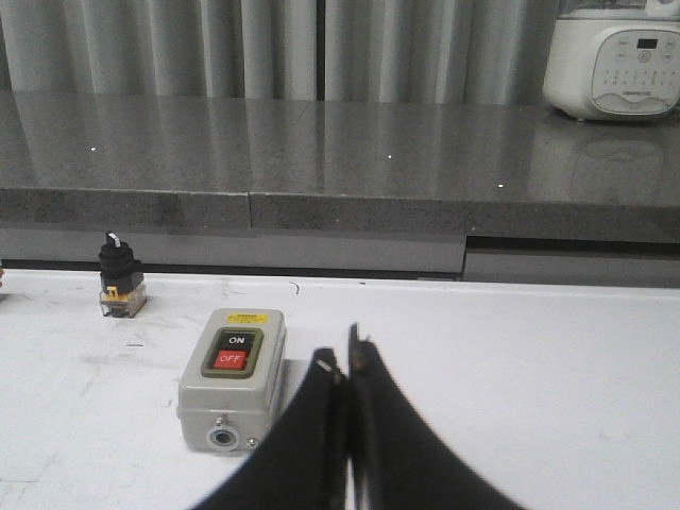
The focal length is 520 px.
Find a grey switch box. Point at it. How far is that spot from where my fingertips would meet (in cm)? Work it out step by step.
Where the fingertips would meet: pixel (350, 386), depth ≈ 11.7 cm
Grey switch box: pixel (230, 383), depth ≈ 32.2 cm
Ahead = object depth − fingertip depth = 32.2 − 11.7 = 20.5 cm
Right of the fingertips ≈ -6.9 cm
Down from the fingertips ≈ 5.4 cm
Straight-line distance = √(ahead² + right² + down²) = √(20.5² + (-6.9)² + 5.4²) = 22.3 cm
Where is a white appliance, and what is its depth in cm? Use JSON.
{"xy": [612, 69], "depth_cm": 81.3}
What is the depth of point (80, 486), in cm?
31.2
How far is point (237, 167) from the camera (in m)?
0.60
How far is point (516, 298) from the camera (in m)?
0.53
